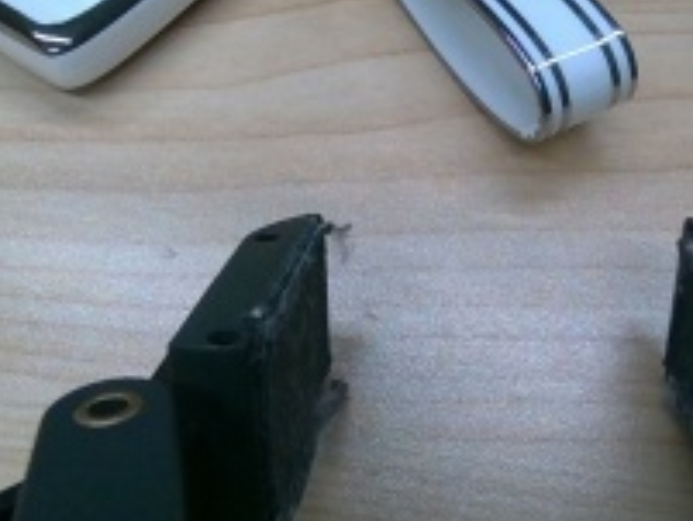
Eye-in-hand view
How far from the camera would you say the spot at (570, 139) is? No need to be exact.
Somewhere near 125 millimetres.
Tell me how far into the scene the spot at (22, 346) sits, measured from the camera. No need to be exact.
Close to 117 millimetres.
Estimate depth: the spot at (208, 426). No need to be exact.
The depth is 70 millimetres.
